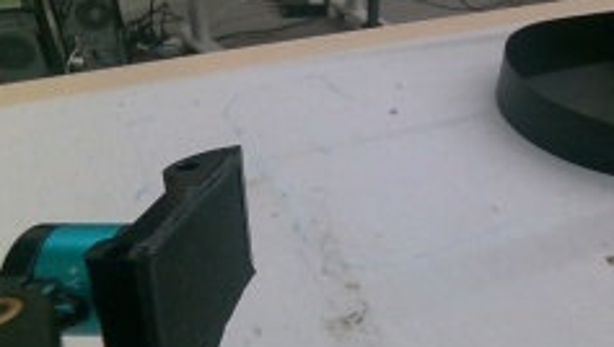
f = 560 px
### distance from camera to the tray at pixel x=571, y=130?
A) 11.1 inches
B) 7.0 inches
A) 11.1 inches

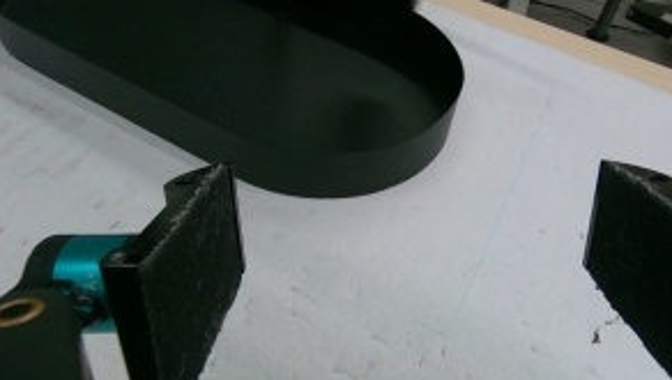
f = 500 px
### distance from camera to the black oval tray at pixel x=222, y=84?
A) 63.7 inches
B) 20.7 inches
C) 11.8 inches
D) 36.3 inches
C) 11.8 inches

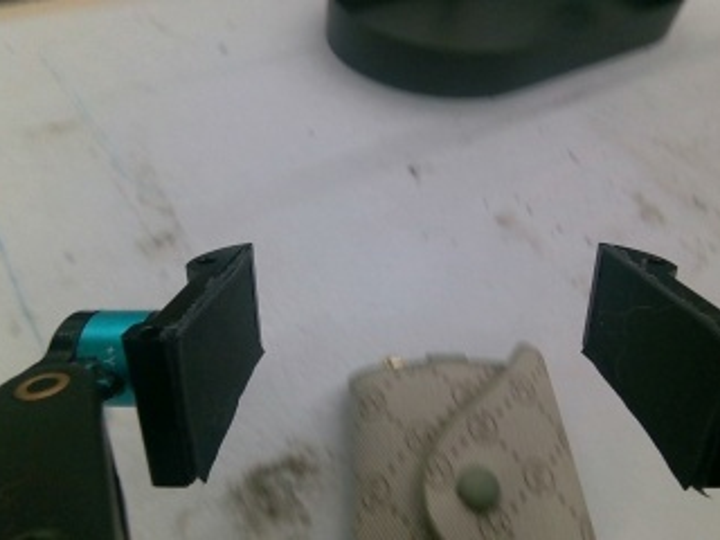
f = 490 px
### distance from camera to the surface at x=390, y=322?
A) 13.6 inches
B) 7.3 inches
B) 7.3 inches

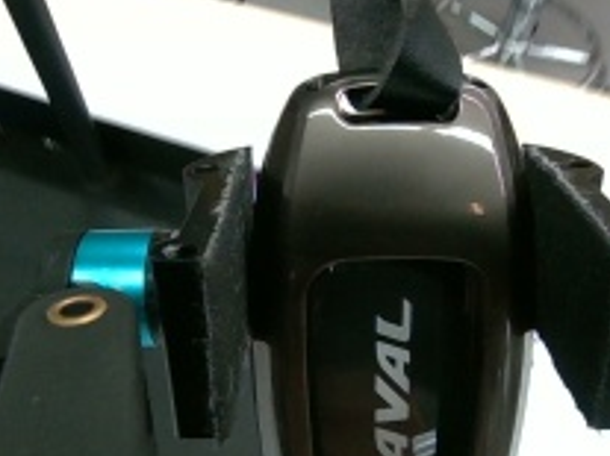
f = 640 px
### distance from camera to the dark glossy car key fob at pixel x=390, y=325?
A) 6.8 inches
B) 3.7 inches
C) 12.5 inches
B) 3.7 inches

